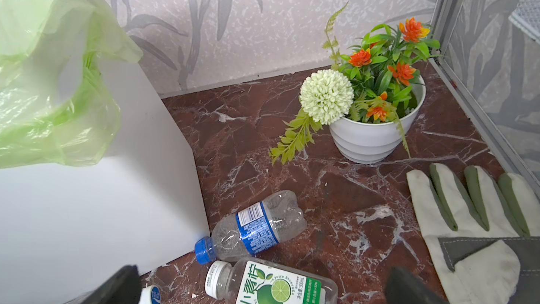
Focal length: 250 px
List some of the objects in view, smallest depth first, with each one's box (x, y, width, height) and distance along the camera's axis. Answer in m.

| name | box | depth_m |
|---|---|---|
| clear plastic water bottle | [195, 190, 112, 74] | 0.329 |
| white flower pot | [329, 76, 97, 88] | 0.344 |

